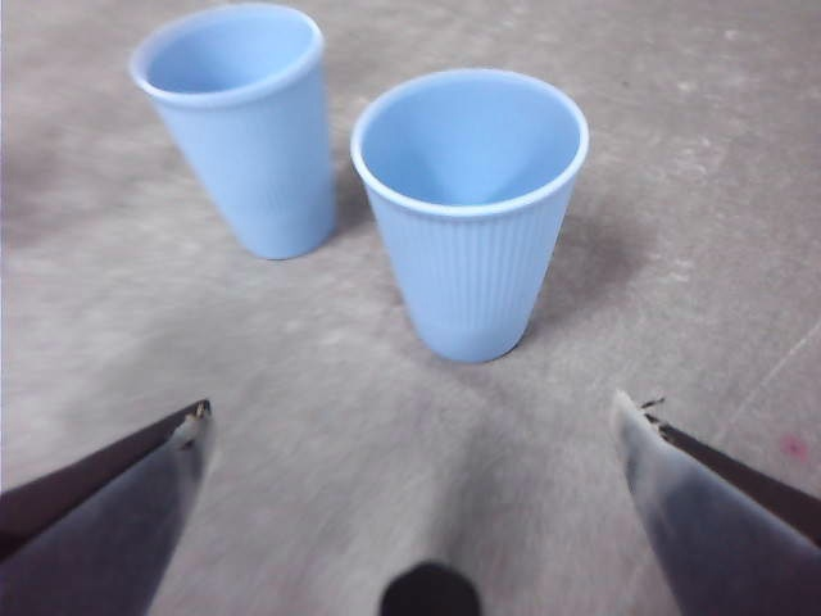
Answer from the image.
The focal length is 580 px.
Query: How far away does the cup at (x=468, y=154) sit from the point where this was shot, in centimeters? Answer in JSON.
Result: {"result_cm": 24.7}
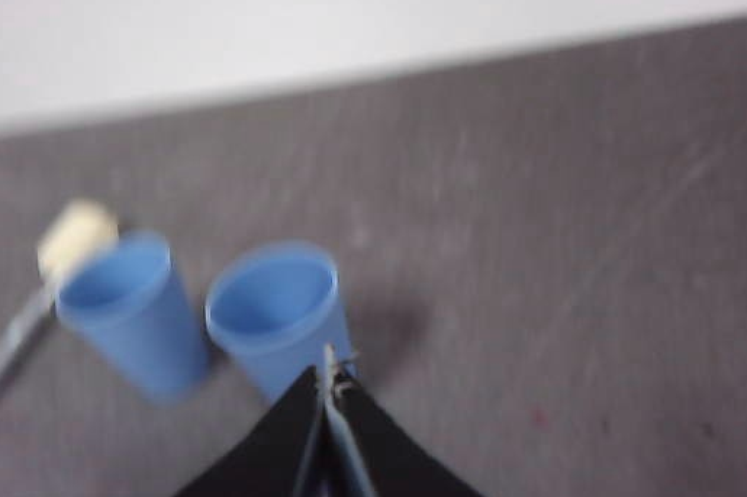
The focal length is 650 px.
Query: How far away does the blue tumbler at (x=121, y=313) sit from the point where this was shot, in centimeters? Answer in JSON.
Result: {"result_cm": 41.5}
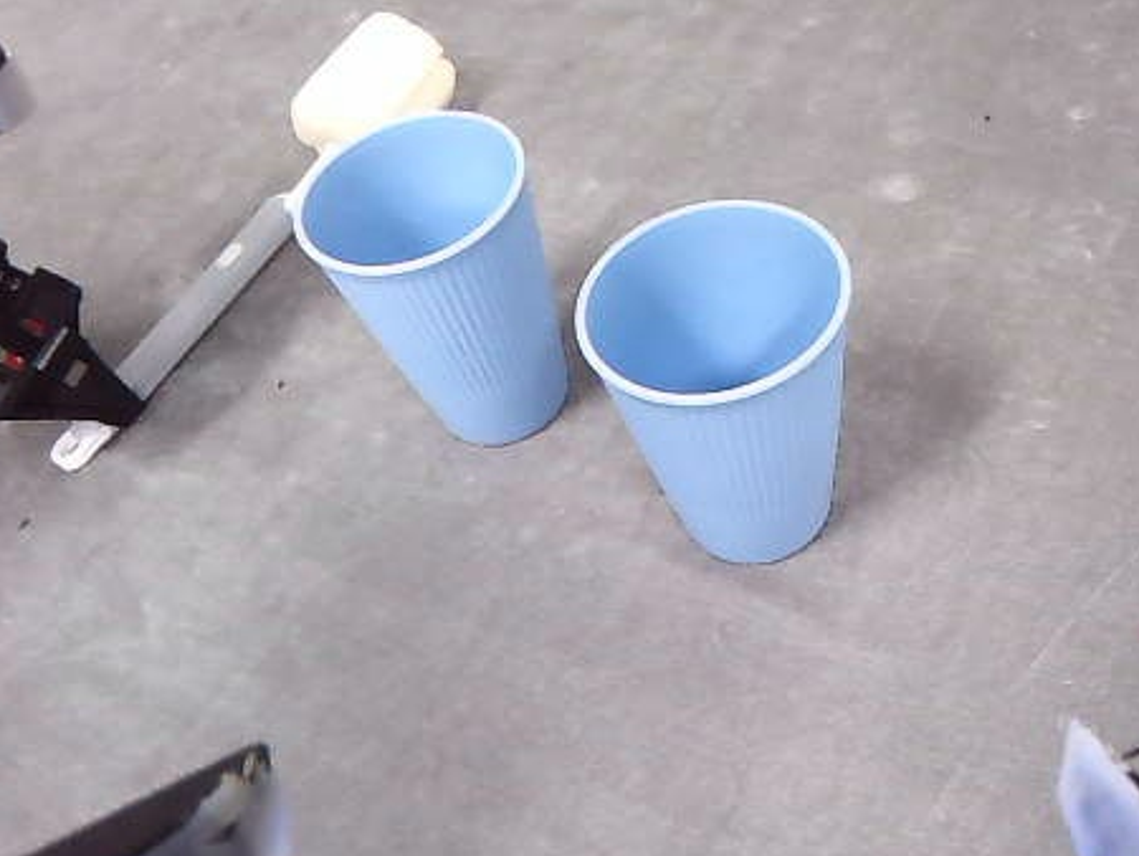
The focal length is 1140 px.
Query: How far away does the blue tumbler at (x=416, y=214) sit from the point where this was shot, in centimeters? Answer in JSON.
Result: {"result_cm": 43.0}
